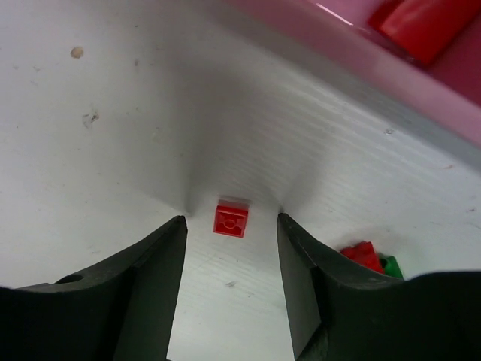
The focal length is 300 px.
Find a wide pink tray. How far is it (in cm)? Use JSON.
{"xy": [445, 90], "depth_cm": 10.8}
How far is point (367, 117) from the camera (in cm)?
11.9
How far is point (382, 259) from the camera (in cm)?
16.0
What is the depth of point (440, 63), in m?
0.09
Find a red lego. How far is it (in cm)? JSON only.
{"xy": [231, 213], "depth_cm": 15.1}
